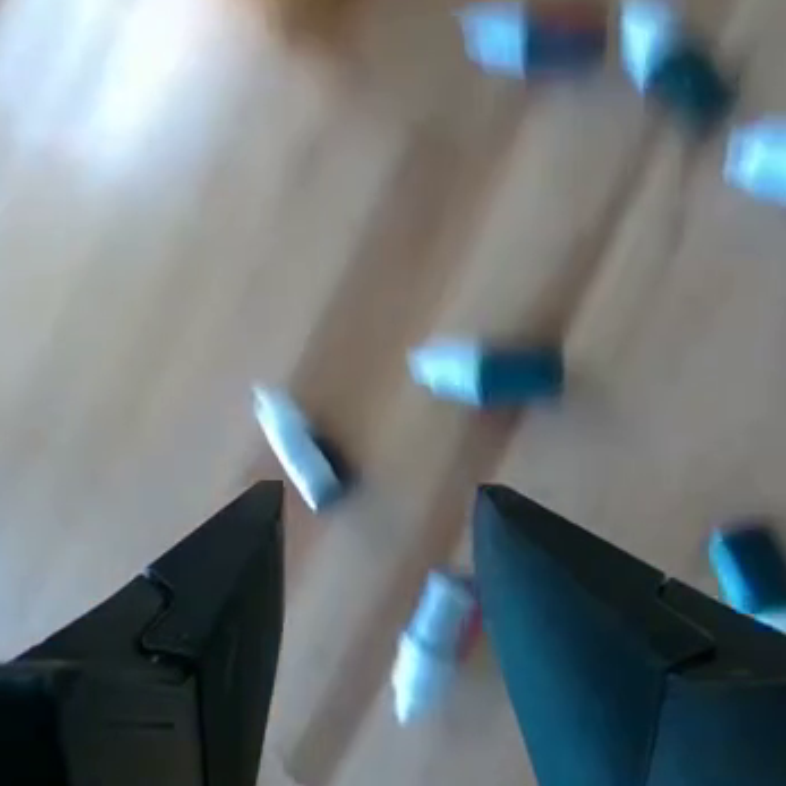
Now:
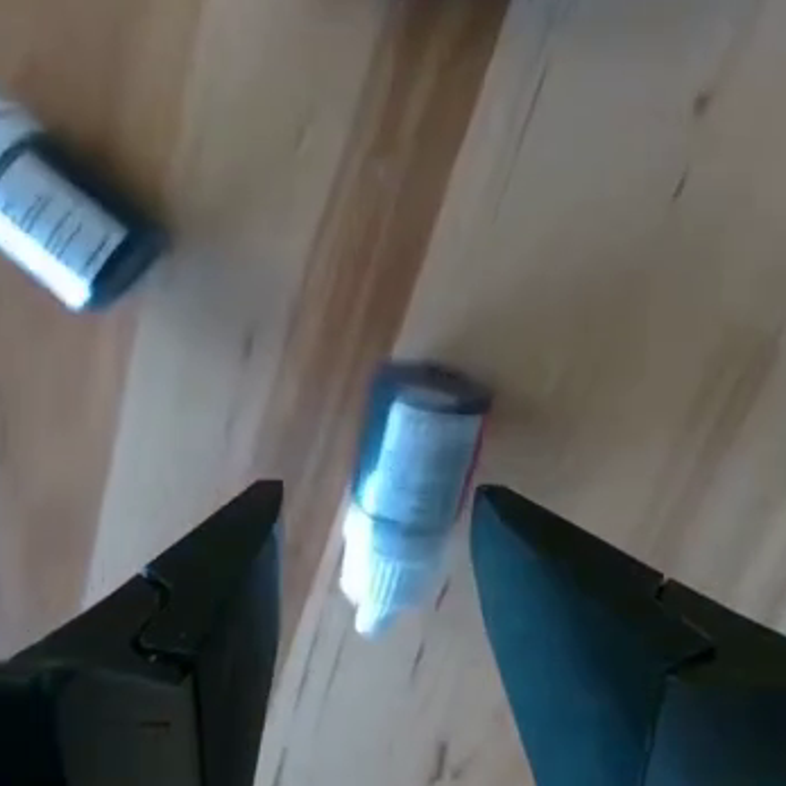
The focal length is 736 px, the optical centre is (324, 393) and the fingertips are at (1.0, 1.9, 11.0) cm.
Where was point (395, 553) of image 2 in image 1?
[424, 664]
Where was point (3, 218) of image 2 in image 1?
[290, 462]
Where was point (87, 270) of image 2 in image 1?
[317, 494]
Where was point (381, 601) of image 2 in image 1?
[412, 692]
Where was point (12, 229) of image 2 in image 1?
[293, 468]
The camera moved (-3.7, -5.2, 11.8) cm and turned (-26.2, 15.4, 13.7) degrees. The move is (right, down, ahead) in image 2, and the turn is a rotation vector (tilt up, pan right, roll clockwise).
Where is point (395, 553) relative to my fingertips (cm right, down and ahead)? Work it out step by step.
Match in image 1: (424, 664)
Lens distortion: small
Corrected for the turn = (424, 664) rotated by (26.2, -15.4, -13.7) degrees = (242, 311)
Shift in y = 311 - 553 = -242 px
Pixels from centre = 311 - 393 = -82 px
Depth = (focal length · move down - pixels from centre · move ahead) / shift = (736 · (-5.2) - (-82) · 11.8) / (-242) = (-3827.2 - (-967.6)) / (-242) = -2859.6 / (-242) = 11.8 cm
Right of the camera = (x - centre x) · depth / focal length = (395 - 324) · 11.8 / 736 = 1.1 cm
Down from the camera = (y - centre y) · depth / focal length = (553 - 393) · 11.8 / 736 = 2.6 cm
Offset = (right, down, depth) - fingertips = (1.1, 2.6, 11.8) - (1.0, 1.9, 11.0) = (0.1, 0.7, 0.8) cm
Between the fingers? maybe
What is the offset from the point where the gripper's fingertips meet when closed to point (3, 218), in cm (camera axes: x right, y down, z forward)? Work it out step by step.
Match in image 1: (290, 462)
Lens distortion: small
Corrected for the turn = (290, 462) rotated by (26.2, -15.4, -13.7) degrees = (49, 142)
Shift in y = 142 - 218 = -76 px
Pixels from centre = 142 - 393 = -251 px
Depth = (focal length · move down - pixels from centre · move ahead) / shift = (736 · (-5.2) - (-251) · 11.8) / (-76) = (-3827.2 - (-2961.8)) / (-76) = -865.4 / (-76) = 11.4 cm
Right of the camera = (x - centre x) · depth / focal length = (3 - 324) · 11.4 / 736 = -5.0 cm
Down from the camera = (y - centre y) · depth / focal length = (218 - 393) · 11.4 / 736 = -2.7 cm
Offset = (right, down, depth) - fingertips = (-5.0, -2.7, 11.4) - (1.0, 1.9, 11.0) = (-6.0, -4.6, 0.4) cm
Between the fingers? no
